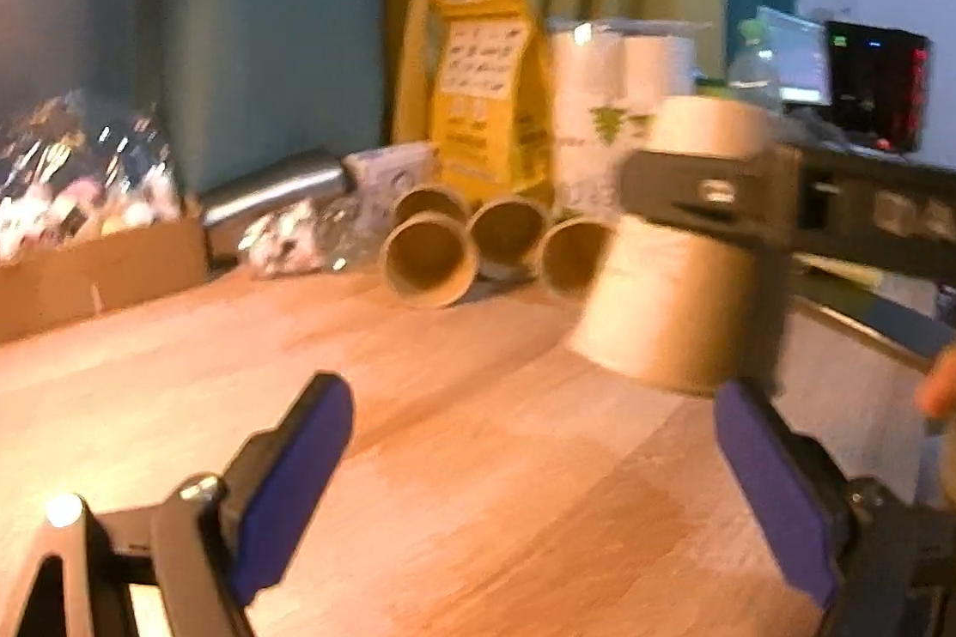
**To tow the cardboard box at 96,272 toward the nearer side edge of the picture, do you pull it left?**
yes

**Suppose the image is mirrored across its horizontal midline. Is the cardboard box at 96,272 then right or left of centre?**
left

